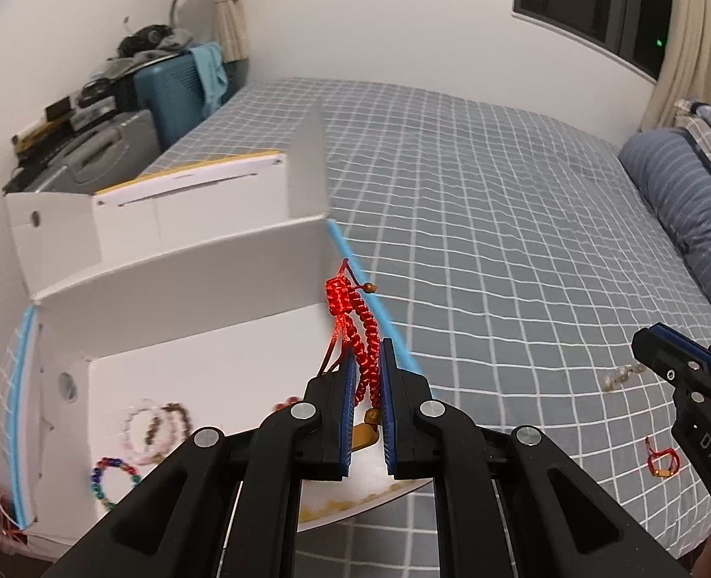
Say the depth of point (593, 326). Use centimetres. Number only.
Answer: 35
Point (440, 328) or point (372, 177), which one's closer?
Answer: point (440, 328)
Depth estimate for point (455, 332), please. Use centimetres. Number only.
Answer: 34
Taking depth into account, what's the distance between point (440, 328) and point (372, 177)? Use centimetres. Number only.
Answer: 37
